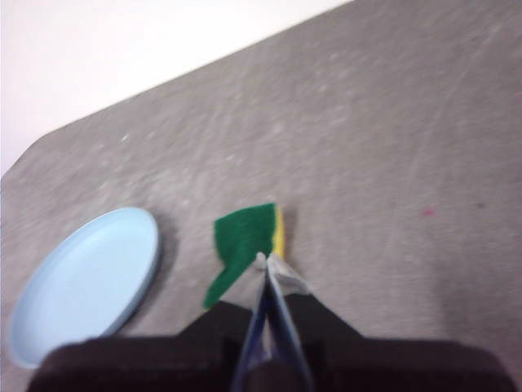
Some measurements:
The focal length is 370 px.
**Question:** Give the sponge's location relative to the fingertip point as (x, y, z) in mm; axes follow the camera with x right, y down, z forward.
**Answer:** (-15, 6, 195)

